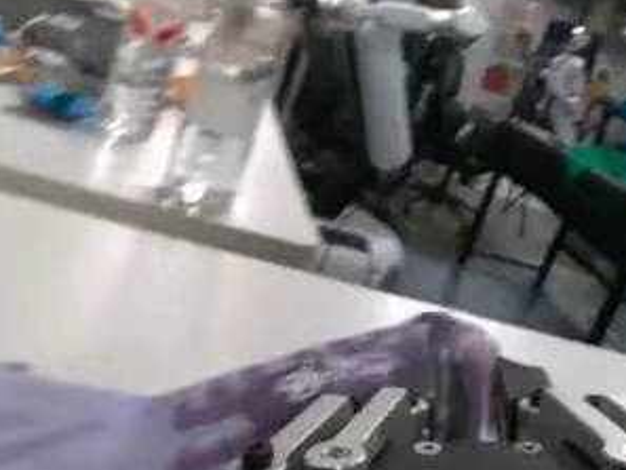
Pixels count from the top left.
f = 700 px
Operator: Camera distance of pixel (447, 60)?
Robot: 3.94 metres
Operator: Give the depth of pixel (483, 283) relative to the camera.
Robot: 3.28 metres
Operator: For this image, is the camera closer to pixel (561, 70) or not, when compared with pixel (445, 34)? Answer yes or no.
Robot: no
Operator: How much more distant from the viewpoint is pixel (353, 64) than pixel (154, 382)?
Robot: 1.86 metres
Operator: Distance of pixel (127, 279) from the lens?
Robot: 0.49 metres
